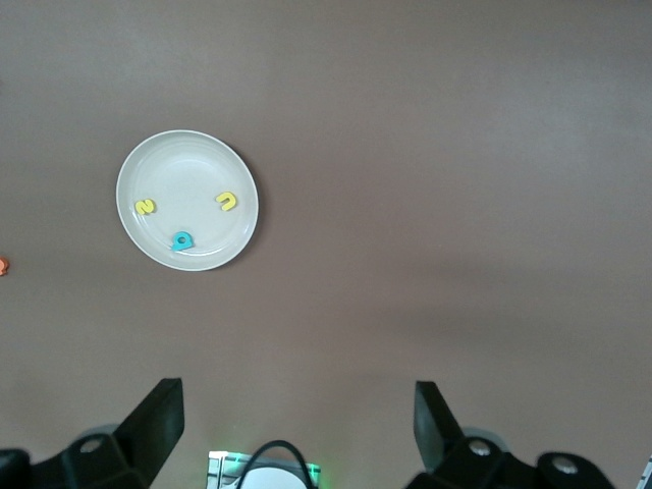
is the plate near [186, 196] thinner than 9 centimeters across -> No.
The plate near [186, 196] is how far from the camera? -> About 56.7 centimeters.
